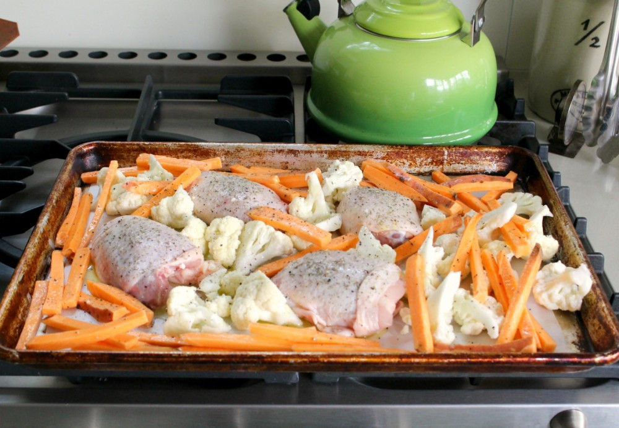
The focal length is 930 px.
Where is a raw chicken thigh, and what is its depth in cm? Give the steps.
Location: (343, 290)
Endpoints: (272, 279), (398, 300)
Span in pixels = sqrt((398 - 272)^2 + (300 - 279)^2) = 128 px
Actual span: about 9.7 cm
Distance from the camera = focal length * actual span / span in pixels = 930 * 9.7 / 128 = 70.5 cm
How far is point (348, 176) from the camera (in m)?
0.833
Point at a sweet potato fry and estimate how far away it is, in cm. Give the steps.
Location: (86, 334)
Endpoints: (27, 347), (147, 319)
Span in pixels = sqrt((147 - 27)^2 + (347 - 319)^2) = 123 px
Actual span: about 8.9 cm
Distance from the camera = focal length * actual span / span in pixels = 930 * 8.9 / 123 = 67.3 cm
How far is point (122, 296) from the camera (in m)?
0.716
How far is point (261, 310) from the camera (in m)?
0.696
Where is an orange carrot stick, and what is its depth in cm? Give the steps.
Location: (308, 335)
Endpoints: (249, 327), (380, 345)
Span in pixels = sqrt((380 - 249)^2 + (345 - 327)^2) = 132 px
Actual span: about 9.7 cm
Distance from the camera = focal length * actual span / span in pixels = 930 * 9.7 / 132 = 68.3 cm
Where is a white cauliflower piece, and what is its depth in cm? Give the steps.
Location: (443, 309)
Endpoints: (439, 341), (449, 272)
Span in pixels = sqrt((449 - 439)^2 + (341 - 272)^2) = 70 px
Actual span: about 5.2 cm
Distance from the camera = focal length * actual span / span in pixels = 930 * 5.2 / 70 = 69.1 cm
